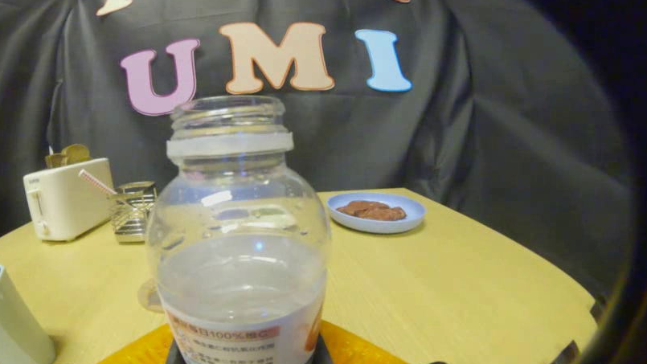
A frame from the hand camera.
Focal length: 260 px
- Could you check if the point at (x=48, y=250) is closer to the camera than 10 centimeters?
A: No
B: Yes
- A
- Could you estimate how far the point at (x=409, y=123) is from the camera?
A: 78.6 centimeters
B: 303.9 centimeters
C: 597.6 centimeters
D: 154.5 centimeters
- A
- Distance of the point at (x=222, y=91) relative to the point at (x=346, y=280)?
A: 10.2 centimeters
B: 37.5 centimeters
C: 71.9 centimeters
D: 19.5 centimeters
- C
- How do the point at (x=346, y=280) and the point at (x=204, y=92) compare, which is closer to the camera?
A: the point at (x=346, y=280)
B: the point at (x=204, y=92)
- A
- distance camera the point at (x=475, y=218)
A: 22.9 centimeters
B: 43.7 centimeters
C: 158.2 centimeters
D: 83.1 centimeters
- D
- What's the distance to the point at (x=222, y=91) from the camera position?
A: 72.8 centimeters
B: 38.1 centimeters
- A
